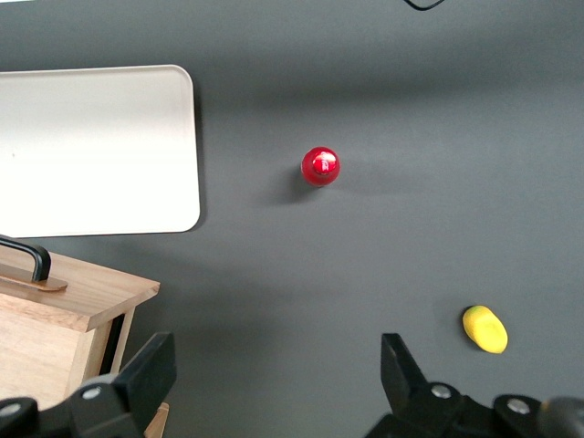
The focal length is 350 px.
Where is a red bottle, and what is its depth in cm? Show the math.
Position in the image: (321, 163)
Edge pixels: (307, 153), (334, 180)
Span in pixels = sqrt((334 - 307)**2 + (180 - 153)**2) = 38 px
Real span ~ 4.9 cm
Distance = focal length * real span / span in pixels = 350 * 4.9 / 38 = 45.1 cm
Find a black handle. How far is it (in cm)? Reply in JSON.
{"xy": [41, 255], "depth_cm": 32.9}
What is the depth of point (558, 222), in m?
0.594
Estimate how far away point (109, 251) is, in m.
0.595
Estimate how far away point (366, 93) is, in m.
0.578
